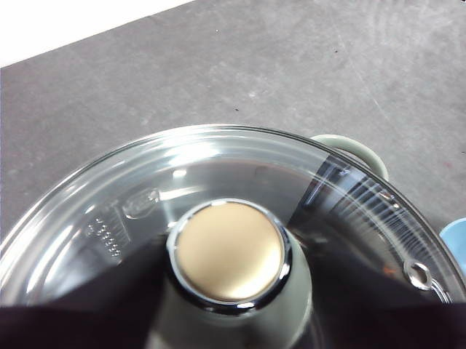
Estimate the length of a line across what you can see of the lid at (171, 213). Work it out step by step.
Physical size ≈ 22.4 cm
Edges: (25, 215), (417, 212)
Size in the image = sqrt((417 - 25)^2 + (215 - 212)^2) = 392 px
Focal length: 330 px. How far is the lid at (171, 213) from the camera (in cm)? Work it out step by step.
Depth = focal length * physical size / size in the image = 330 * 22.4 / 392 = 18.9 cm
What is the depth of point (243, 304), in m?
0.108
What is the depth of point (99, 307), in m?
0.078
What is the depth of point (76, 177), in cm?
20.3
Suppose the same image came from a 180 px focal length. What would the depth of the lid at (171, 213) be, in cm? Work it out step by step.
Depth = focal length * physical size / size in the image = 180 * 22.4 / 392 = 10.3 cm
